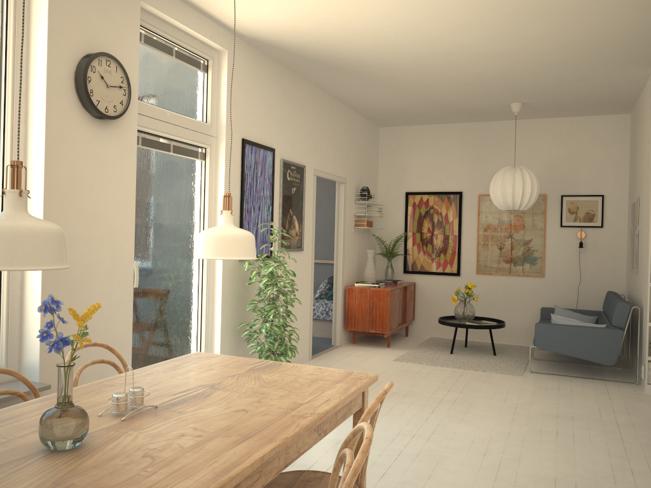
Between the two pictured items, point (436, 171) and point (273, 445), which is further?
point (436, 171)

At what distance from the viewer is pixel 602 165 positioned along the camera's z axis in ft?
22.7

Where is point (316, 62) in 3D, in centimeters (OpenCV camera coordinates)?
(-8, -161, 513)

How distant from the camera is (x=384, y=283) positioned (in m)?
6.88

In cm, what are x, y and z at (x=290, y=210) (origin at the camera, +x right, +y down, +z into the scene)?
(-34, -29, 543)

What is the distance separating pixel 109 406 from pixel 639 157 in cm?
583

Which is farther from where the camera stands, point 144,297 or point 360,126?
point 360,126

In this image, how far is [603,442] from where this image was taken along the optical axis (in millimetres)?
3731

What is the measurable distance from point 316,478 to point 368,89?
15.4 feet

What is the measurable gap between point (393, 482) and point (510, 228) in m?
4.95

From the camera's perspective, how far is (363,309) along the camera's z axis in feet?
22.1

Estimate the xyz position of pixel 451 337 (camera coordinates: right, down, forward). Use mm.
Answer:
(1694, 1321, 7605)

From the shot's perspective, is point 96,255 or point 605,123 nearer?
point 96,255

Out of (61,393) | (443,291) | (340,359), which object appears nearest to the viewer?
(61,393)

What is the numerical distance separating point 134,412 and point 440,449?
2366mm

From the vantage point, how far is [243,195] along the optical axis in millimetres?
4632

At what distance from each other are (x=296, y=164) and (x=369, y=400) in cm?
235

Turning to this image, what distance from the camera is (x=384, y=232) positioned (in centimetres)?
799

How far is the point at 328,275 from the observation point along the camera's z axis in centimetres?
831

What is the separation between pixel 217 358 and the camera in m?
2.52

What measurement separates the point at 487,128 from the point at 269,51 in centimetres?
369

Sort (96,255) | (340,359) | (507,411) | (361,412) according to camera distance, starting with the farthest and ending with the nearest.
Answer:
(340,359) → (507,411) → (96,255) → (361,412)

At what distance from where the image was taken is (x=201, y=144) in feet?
14.0
